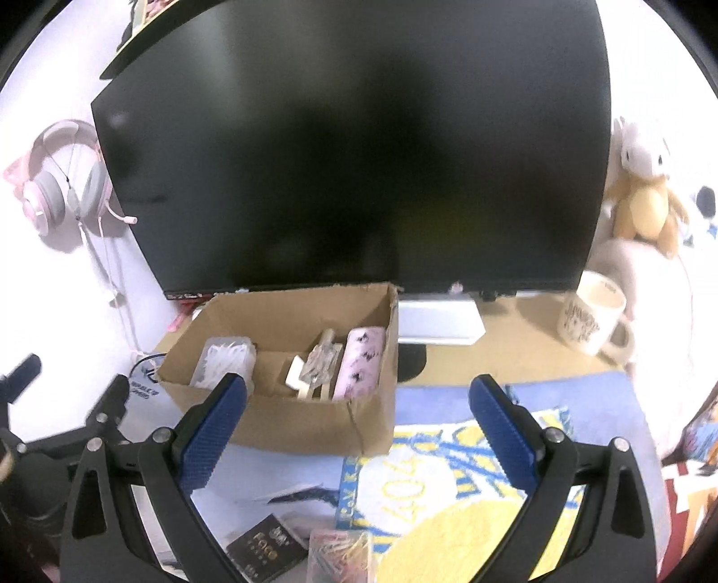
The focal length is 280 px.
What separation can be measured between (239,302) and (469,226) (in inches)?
11.09

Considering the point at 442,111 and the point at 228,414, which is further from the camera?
the point at 442,111

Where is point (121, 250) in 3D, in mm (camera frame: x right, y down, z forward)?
(-447, -91, 377)

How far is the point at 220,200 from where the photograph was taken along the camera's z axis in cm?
26.2

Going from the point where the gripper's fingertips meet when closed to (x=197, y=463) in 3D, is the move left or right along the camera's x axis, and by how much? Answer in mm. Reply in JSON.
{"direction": "left", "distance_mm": 50}

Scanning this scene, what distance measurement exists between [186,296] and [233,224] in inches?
6.90

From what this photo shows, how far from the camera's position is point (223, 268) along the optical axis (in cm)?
32.6

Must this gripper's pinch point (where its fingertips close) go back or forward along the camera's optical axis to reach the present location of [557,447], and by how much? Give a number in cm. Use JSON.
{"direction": "back", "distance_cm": 7.3}

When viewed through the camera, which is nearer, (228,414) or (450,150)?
(228,414)

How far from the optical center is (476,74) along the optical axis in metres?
0.153

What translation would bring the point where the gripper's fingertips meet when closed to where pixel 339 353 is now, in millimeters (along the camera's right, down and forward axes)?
(-22, 25, 179)

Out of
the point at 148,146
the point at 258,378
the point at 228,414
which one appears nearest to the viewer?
the point at 228,414

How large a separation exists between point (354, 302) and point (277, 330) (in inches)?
4.51

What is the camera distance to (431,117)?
187mm

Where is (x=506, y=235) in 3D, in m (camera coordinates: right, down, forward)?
(0.150, -0.063, 0.245)

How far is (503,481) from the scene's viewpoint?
0.188 m

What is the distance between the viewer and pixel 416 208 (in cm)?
24.4

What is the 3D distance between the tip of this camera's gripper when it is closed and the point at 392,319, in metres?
0.118

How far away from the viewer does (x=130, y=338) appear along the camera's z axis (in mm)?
393

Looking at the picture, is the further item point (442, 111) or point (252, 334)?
point (252, 334)

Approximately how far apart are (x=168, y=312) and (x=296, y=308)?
1.232 ft

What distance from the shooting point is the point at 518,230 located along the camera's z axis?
23.9 cm

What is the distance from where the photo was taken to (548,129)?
167mm

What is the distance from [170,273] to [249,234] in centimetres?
17.4

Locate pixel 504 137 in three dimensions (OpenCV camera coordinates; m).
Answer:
(0.126, -0.139, 0.184)

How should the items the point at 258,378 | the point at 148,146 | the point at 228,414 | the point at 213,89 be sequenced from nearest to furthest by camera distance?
the point at 228,414 < the point at 213,89 < the point at 148,146 < the point at 258,378

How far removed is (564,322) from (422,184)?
0.282m
